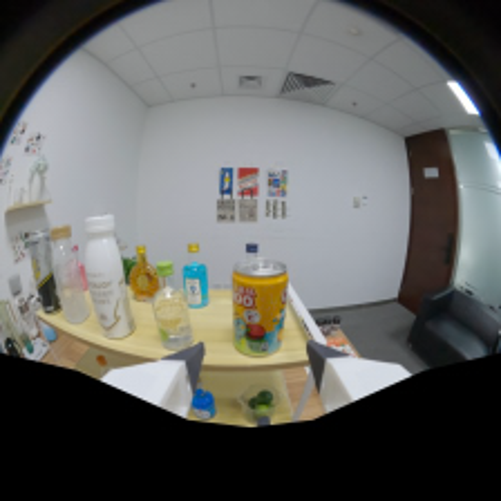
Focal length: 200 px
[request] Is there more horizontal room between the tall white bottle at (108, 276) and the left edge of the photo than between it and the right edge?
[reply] no
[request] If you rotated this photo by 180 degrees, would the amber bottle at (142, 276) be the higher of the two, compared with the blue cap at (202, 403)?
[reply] no
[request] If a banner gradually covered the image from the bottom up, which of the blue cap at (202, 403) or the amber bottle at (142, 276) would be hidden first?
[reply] the blue cap
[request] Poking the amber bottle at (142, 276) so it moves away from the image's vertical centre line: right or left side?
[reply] right
